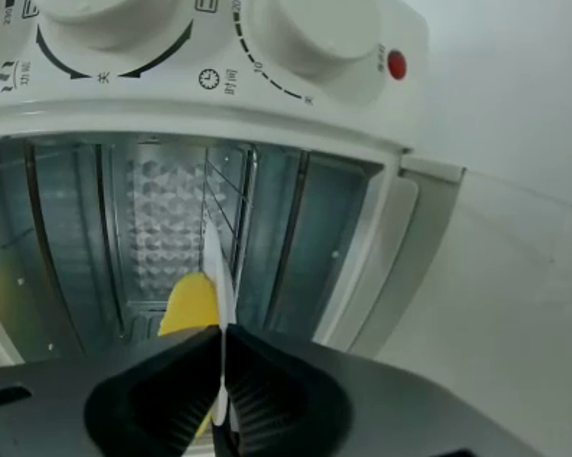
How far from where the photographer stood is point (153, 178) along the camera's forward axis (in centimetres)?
27.0

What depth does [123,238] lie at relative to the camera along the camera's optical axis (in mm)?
285

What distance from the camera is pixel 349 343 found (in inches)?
6.10

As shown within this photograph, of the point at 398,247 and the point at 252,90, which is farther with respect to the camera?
the point at 398,247

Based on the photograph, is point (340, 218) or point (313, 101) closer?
point (313, 101)

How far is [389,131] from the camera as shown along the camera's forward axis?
93 mm

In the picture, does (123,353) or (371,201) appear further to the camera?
(371,201)

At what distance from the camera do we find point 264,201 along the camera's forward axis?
11.15 inches

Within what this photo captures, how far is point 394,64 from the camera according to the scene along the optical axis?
3.10 inches

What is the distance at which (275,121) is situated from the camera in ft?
0.236

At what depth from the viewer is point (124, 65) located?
0.130ft

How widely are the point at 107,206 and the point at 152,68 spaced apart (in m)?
0.291

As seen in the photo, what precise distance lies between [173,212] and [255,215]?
132 millimetres

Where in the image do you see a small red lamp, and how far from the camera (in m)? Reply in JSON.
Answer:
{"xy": [395, 67], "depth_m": 0.080}

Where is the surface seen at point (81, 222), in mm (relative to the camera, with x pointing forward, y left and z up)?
(193, 250, 5)

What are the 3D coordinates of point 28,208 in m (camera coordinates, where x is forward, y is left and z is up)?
(0.079, 0.166, 0.012)

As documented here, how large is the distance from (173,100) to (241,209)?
0.271 metres

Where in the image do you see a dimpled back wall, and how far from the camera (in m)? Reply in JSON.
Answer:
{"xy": [167, 196], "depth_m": 0.291}

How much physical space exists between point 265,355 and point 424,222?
104 mm
